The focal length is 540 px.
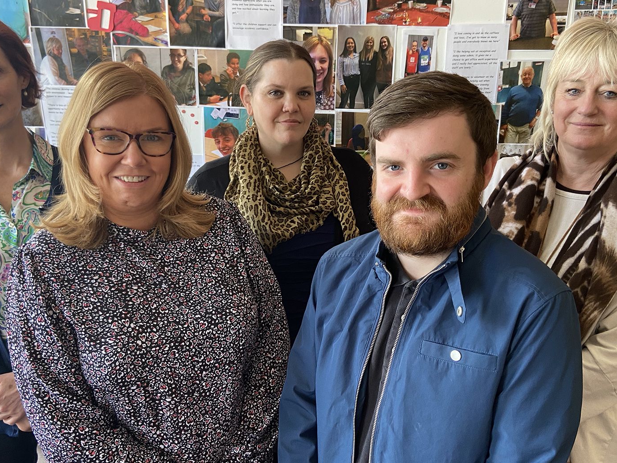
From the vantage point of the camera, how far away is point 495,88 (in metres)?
2.39

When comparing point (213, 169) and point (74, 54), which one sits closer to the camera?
point (213, 169)

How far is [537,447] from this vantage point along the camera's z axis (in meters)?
0.97

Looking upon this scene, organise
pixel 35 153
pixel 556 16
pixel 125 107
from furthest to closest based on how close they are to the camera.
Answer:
pixel 556 16 > pixel 35 153 > pixel 125 107

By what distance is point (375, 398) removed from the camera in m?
1.12

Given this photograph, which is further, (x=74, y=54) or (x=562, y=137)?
(x=74, y=54)

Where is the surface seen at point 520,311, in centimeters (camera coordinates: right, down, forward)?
(39, 15, 98)

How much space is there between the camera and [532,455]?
0.97 meters

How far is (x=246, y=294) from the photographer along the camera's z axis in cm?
138

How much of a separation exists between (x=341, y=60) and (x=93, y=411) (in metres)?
1.82

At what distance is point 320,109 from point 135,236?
142cm

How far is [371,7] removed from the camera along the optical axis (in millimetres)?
2367

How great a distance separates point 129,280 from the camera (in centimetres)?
127

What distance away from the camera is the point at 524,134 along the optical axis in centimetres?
246

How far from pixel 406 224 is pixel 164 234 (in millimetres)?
626

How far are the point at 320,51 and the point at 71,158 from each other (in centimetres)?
146

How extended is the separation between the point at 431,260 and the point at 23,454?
1395 mm

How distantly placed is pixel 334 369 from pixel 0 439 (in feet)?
3.59

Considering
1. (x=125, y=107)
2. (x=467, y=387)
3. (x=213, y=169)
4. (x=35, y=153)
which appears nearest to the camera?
(x=467, y=387)

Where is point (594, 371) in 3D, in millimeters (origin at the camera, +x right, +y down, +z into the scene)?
(713, 348, 1326)

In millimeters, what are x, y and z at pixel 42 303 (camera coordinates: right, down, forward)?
(-582, 158, 1191)

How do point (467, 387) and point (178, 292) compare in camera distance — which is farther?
point (178, 292)

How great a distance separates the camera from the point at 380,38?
2404mm
